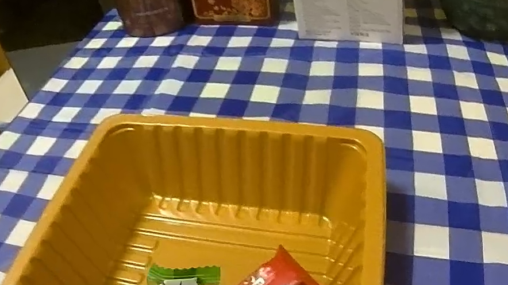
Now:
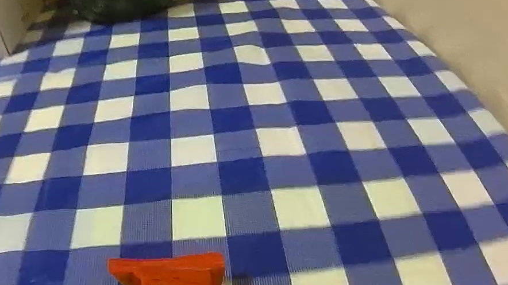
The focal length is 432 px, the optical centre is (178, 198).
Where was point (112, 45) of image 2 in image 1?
[491, 60]
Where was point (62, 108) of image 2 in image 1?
[481, 105]
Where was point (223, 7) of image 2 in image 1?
out of view
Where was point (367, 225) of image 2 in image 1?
out of view
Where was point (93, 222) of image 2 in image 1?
out of view
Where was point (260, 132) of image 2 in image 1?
out of view
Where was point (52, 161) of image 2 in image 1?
[498, 147]
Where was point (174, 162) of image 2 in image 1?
out of view
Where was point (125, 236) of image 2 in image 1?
out of view
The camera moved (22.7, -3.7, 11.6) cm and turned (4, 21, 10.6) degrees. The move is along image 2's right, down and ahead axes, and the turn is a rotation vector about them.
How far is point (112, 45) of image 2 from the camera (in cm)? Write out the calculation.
Same point in image 1: (491, 60)
Lens distortion: too large to triangulate
Depth by eye ≈ 37.4 cm
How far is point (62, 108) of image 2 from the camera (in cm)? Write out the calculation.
Same point in image 1: (481, 105)
Lens distortion: too large to triangulate
Depth by eye ≈ 31.2 cm
